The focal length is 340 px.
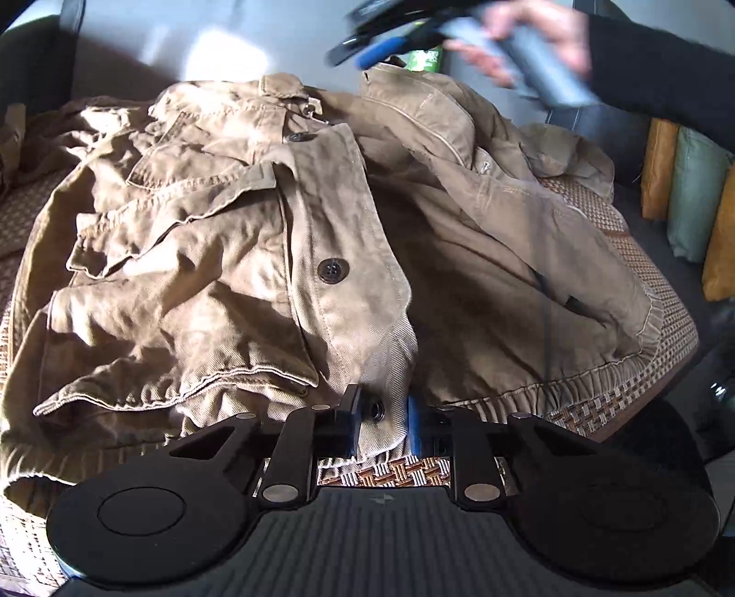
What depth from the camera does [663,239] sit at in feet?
2.017

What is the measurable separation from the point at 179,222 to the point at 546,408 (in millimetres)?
300

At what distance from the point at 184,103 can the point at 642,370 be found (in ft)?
2.195

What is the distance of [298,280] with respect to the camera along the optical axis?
189 millimetres

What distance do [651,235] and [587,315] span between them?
0.546 m

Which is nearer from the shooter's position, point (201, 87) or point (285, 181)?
point (285, 181)

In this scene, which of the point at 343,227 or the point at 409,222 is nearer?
the point at 343,227

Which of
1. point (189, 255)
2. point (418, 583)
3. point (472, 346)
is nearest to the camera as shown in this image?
point (418, 583)

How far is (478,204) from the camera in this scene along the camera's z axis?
0.312m

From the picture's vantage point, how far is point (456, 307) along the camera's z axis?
0.872 ft

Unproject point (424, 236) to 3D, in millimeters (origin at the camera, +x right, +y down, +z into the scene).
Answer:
(41, -62, 292)

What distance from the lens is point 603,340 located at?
28.8cm

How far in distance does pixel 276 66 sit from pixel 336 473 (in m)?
0.706

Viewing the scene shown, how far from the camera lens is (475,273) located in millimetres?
281

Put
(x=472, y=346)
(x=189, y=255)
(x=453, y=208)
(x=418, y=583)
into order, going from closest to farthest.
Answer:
(x=418, y=583), (x=189, y=255), (x=472, y=346), (x=453, y=208)

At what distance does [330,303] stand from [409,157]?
247mm

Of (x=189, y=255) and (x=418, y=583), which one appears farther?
(x=189, y=255)

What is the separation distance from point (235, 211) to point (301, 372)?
0.372 feet

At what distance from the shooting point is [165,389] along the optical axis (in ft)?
0.482

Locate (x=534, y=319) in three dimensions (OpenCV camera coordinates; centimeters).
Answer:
(13.7, 1.0, 27.5)

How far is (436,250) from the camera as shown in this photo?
0.285m

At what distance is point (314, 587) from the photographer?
3.6 cm

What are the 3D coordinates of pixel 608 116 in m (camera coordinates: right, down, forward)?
(0.594, -0.490, 0.618)
